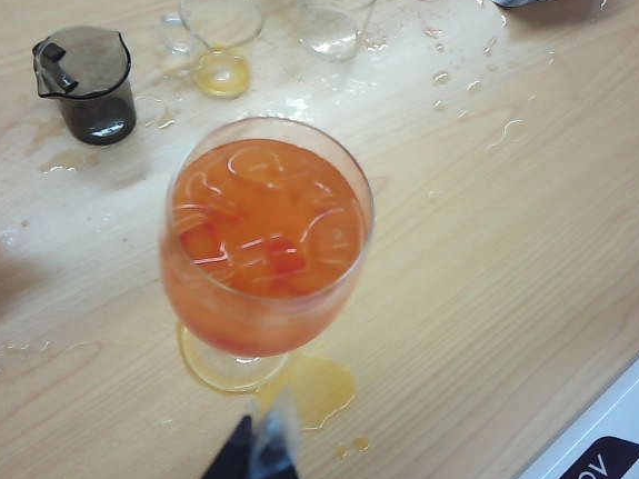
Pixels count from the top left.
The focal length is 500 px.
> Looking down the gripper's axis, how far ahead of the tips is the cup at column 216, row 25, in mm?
405 mm
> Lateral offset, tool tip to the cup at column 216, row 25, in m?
0.072 m left
